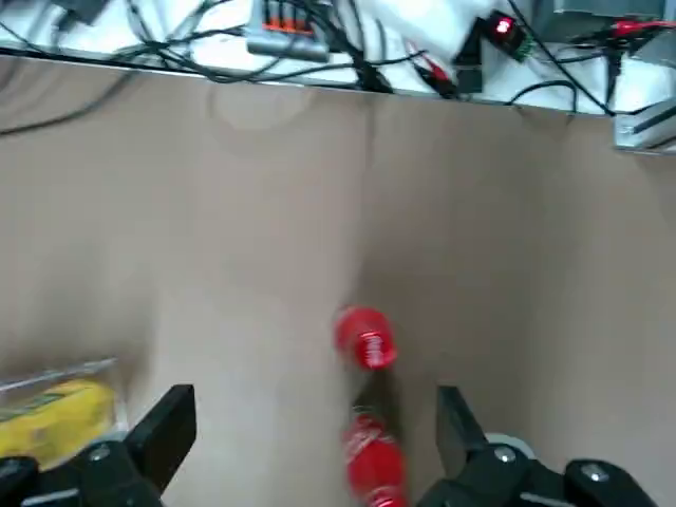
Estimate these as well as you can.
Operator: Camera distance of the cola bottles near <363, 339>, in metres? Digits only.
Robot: 0.285
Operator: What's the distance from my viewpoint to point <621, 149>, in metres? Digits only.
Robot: 0.490
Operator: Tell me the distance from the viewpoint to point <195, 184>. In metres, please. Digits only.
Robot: 0.467
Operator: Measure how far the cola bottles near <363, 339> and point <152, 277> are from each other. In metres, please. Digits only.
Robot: 0.287
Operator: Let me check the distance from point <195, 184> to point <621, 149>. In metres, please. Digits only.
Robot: 0.507
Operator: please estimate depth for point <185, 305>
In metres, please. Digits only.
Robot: 0.457
